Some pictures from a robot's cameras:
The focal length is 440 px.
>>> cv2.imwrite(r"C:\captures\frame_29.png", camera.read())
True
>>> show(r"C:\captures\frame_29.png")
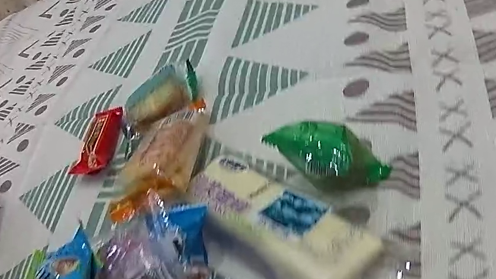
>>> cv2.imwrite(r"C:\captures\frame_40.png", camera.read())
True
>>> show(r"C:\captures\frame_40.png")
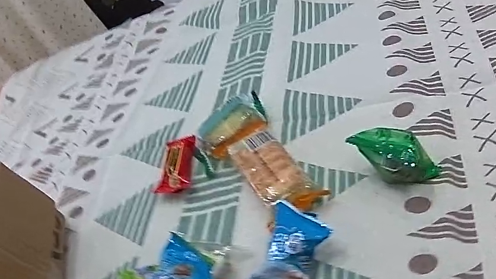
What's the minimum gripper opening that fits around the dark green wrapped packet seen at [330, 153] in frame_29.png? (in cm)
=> 3.3 centimeters.
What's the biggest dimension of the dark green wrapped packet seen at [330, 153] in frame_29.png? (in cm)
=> 5.5 centimeters.
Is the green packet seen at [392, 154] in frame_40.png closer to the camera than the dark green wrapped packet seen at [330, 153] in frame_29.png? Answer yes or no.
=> No.
